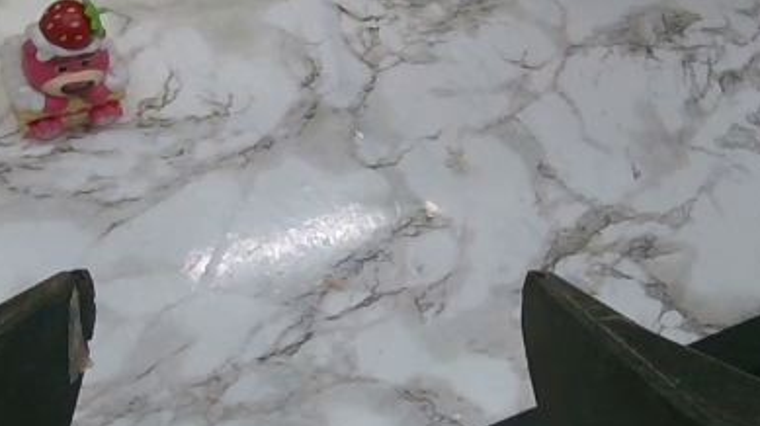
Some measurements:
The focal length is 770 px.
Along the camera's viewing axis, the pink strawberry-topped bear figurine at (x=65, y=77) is 32.4 centimeters out.
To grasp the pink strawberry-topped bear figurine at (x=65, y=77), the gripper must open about 4.9 centimeters.
